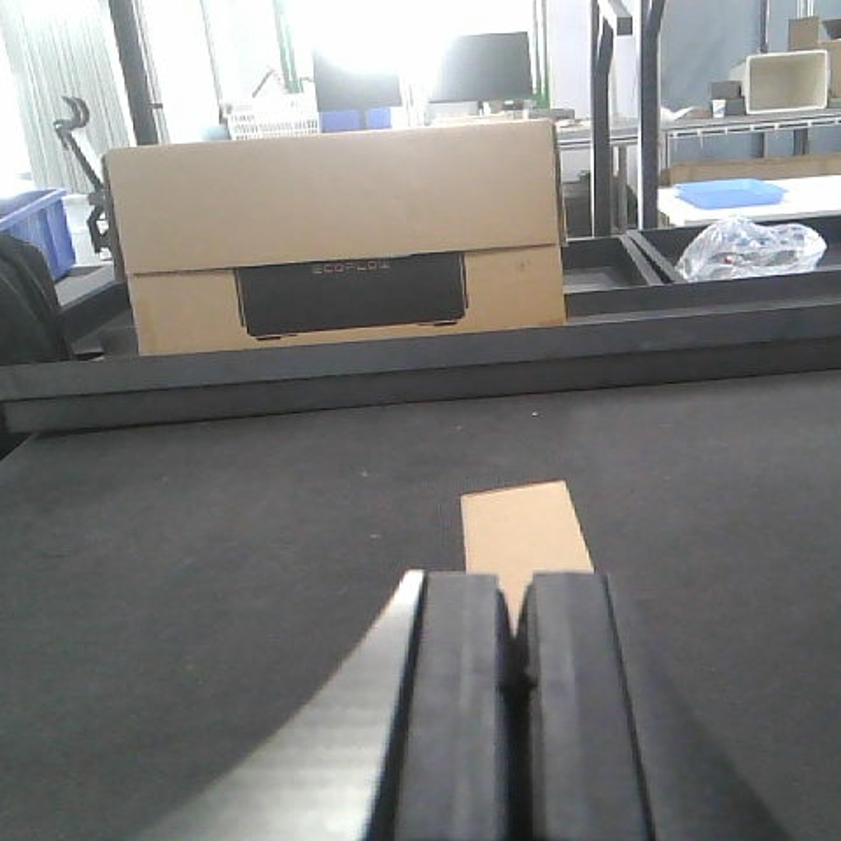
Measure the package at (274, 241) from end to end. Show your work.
Physical size ≈ 47.1 cm
Endpoints: (118, 253), (559, 222)
Apparent size = √((559 − 118)² + (253 − 222)²) = 442 px
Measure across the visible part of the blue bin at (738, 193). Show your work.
Physical size ≈ 27.7 cm
Endpoints: (679, 197), (784, 190)
Apparent size = √((784 − 679)² + (197 − 190)²) = 105 px
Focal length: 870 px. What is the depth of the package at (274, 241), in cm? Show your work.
Distance = focal length × physical size ÷ apparent size = 870 × 47.1 ÷ 442 = 92.7 cm
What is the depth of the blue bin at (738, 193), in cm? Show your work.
Distance = focal length × physical size ÷ apparent size = 870 × 27.7 ÷ 105 = 229.5 cm
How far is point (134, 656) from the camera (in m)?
0.589
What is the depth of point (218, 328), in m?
0.960
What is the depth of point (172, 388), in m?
0.958
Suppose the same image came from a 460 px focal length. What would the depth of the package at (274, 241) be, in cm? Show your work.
Distance = focal length × physical size ÷ apparent size = 460 × 47.1 ÷ 442 = 49.0 cm
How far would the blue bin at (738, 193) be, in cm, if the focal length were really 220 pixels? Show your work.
Distance = focal length × physical size ÷ apparent size = 220 × 27.7 ÷ 105 = 58.0 cm
